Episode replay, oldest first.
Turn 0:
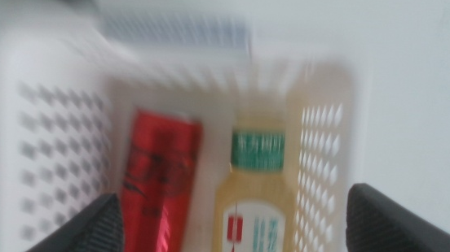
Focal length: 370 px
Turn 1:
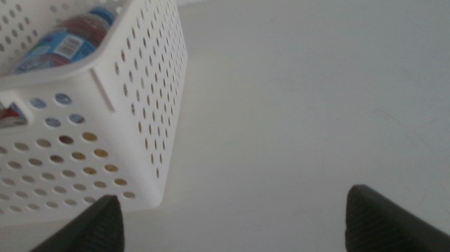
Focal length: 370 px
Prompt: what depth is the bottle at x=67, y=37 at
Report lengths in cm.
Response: Around 32.5 centimetres.

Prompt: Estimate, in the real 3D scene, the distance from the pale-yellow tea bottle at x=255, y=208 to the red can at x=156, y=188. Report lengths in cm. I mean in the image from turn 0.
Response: 7.1 centimetres

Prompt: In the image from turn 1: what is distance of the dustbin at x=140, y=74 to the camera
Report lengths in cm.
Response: 26.1 centimetres, roughly.

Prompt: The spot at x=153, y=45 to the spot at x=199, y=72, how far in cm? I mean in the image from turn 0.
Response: They're about 5.9 centimetres apart.

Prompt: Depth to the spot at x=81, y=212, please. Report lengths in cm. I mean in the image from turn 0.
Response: The spot at x=81, y=212 sits about 10.2 centimetres away.

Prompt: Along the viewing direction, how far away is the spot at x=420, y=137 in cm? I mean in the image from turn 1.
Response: It's about 29.0 centimetres away.

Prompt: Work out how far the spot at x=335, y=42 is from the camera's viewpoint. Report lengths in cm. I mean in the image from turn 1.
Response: About 42.7 centimetres from the camera.

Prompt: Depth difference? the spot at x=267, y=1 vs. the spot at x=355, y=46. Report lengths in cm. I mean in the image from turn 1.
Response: My estimate is 14.9 centimetres.

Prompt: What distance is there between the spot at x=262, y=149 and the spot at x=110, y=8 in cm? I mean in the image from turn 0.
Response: I'd say 18.1 centimetres.

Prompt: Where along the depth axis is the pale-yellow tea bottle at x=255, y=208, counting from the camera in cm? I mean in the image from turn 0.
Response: It's 24.7 centimetres away.

